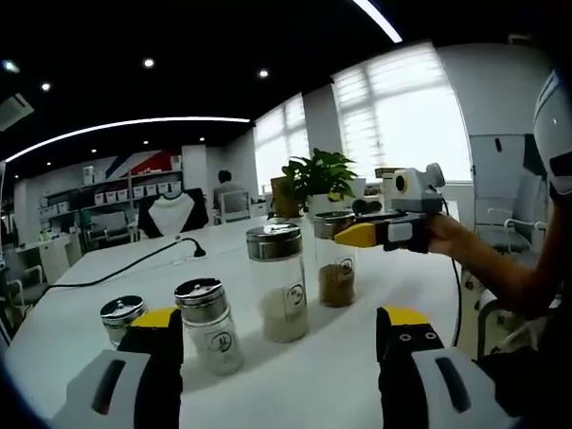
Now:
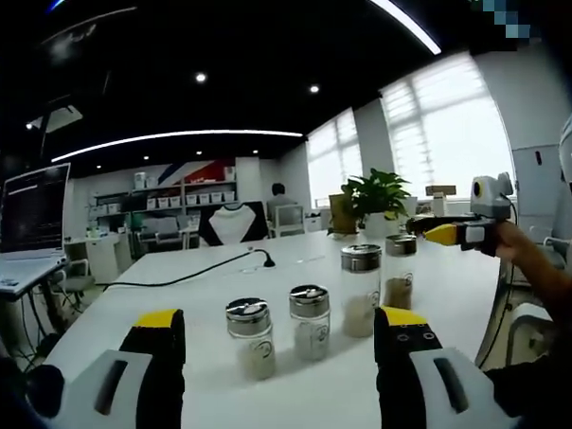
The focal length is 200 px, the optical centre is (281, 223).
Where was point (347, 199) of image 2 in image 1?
[288, 181]
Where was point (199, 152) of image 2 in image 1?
[146, 142]
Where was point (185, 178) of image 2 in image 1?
[131, 170]
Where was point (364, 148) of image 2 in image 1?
[311, 133]
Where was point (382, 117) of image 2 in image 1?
[332, 102]
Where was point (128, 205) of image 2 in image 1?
[76, 202]
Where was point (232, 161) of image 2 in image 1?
[178, 150]
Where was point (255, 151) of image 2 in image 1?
[201, 139]
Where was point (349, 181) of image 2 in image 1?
[291, 162]
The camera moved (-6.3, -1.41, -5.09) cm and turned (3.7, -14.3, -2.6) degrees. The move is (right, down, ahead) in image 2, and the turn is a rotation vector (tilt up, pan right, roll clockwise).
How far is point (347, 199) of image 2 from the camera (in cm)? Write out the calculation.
Same point in image 1: (288, 181)
Lens distortion: small
Corrected for the turn = (288, 181) rotated by (-3.7, 14.3, 2.6) degrees = (341, 194)
Disparity in x = 341 - 347 = -6 px, too small to triangulate
Estimated depth ≈ 110.3 cm
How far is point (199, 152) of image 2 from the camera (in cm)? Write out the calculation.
Same point in image 1: (146, 142)
Lens distortion: too large to triangulate
Estimated depth ≈ 486.8 cm
